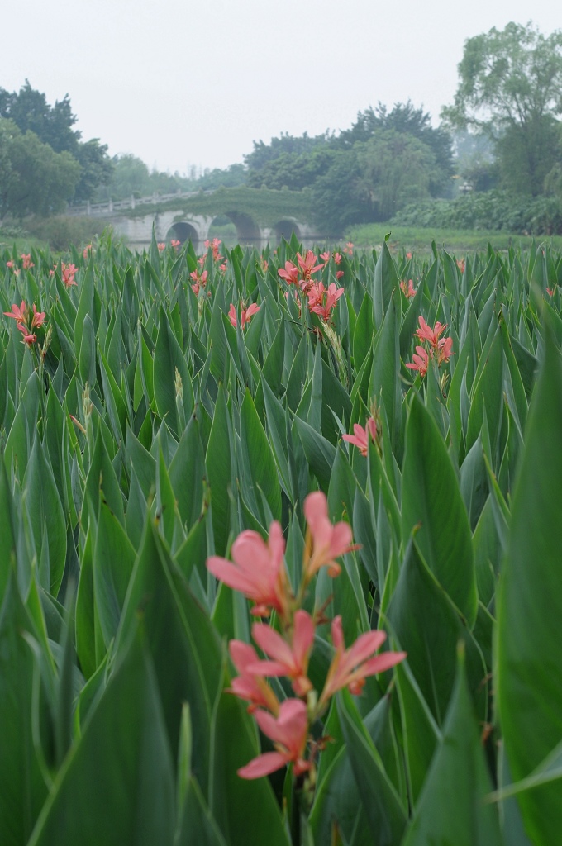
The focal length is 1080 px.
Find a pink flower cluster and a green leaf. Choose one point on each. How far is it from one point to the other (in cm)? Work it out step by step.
Pink flower cluster: at (292, 639), depth ≈ 111.7 cm
Green leaf: at (437, 510), depth ≈ 158.4 cm
Gap across the image ≈ 23.8 cm
Depth gap = 158.4 − 111.7 = 46.7 cm
Total distance = √(gap across the image² + depth gap²) = √(23.8² + 46.7²) = 52.4 cm
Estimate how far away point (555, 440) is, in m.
1.170
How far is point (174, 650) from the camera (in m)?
1.256
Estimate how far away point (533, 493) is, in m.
1.167
